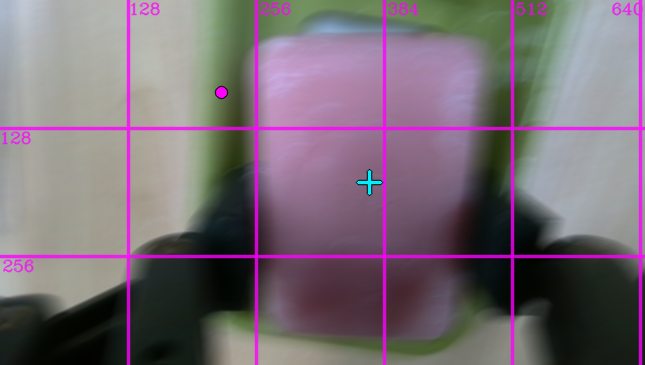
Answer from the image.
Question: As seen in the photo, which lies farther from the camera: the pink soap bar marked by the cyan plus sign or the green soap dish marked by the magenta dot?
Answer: the green soap dish

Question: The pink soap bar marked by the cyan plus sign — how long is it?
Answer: 7 cm

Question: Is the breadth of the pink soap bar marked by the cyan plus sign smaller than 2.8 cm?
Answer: no

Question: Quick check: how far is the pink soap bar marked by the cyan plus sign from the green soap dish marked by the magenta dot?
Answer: 5 cm

